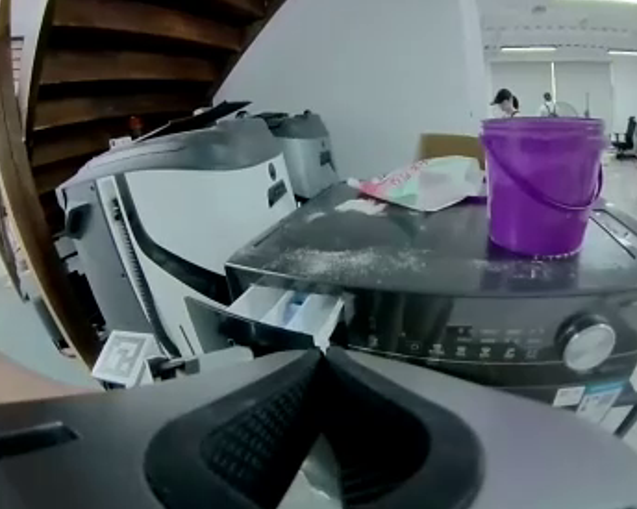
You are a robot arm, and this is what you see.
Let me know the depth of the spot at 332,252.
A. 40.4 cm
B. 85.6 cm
A
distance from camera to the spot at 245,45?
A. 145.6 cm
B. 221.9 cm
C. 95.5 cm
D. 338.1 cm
A
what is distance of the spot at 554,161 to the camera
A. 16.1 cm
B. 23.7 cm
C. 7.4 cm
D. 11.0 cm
B
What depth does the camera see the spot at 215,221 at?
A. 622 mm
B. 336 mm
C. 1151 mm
A
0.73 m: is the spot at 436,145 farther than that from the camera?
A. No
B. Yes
B
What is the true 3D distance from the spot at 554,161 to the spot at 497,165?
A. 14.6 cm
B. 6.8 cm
B
